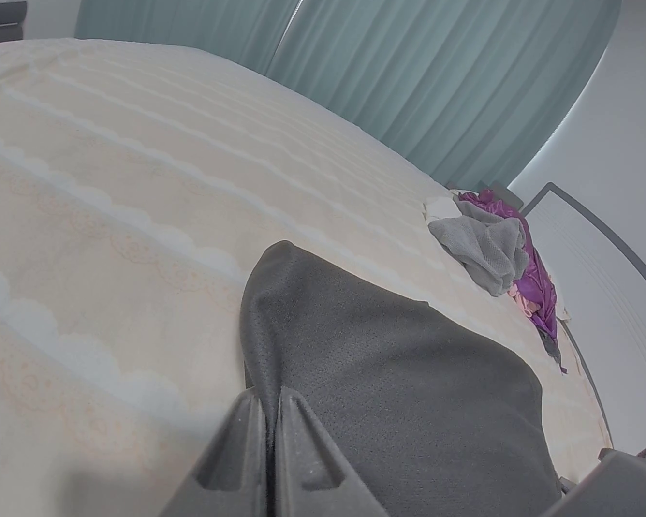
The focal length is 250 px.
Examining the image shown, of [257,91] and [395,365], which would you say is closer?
[395,365]

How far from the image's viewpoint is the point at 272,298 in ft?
0.39

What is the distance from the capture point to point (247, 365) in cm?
9.6

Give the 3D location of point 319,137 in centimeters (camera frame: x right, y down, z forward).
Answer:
(0.0, -24.5, 48.5)

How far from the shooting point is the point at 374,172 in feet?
1.65

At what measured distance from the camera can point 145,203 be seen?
12.6 centimetres

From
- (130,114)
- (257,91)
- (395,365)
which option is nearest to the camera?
(395,365)

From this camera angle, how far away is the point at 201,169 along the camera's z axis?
0.597 feet

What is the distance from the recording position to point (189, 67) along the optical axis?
46.3 cm

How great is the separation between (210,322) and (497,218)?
0.52 meters

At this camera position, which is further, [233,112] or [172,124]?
[233,112]

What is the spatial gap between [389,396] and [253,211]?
15.2 centimetres

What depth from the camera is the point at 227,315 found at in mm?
111

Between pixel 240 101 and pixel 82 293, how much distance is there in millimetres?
452

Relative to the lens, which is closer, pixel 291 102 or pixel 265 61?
pixel 291 102

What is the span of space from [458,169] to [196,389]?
1847mm

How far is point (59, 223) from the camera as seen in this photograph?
82 millimetres

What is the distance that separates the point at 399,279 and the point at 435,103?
5.005 ft

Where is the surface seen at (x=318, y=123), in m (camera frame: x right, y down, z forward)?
(-0.002, -0.355, 0.621)

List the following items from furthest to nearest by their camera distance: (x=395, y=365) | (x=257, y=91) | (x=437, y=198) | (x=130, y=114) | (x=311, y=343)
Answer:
(x=257, y=91), (x=437, y=198), (x=130, y=114), (x=395, y=365), (x=311, y=343)

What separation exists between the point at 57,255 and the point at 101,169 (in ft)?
0.26

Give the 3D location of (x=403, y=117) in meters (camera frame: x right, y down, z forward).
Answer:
(0.500, -0.820, 1.368)

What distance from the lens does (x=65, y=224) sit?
0.276 feet
